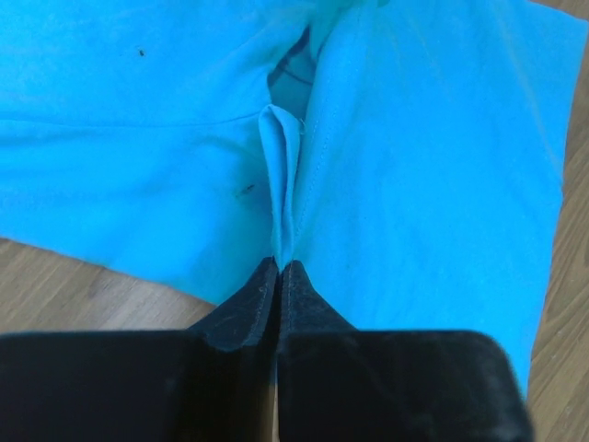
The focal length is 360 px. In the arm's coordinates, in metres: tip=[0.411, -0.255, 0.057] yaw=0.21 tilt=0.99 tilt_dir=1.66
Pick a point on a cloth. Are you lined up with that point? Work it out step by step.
Cloth: pixel (375, 142)
Where the gripper would land if lowered straight down: (276, 264)
Error right in the picture ~ 0.051 m
Error up in the picture ~ 0.062 m
Picture right, in the arm's axes = (cos(yaw), sin(yaw)) = (cos(0.21), sin(0.21)) = (0.978, 0.208)
Picture up, in the arm's axes = (-sin(yaw), cos(yaw)) = (-0.208, 0.978)
Move = error right * picture right + error up * picture up = 0.051 * (0.978, 0.208) + 0.062 * (-0.208, 0.978) = (0.037, 0.071) m
Goal = tip + move = (0.411, -0.255) + (0.037, 0.071) = (0.448, -0.184) m
Distance to move = sqrt(0.037**2 + 0.071**2) = 0.080 m
Lined up (within 0.02 m)? 0.080 >= 0.02, so no
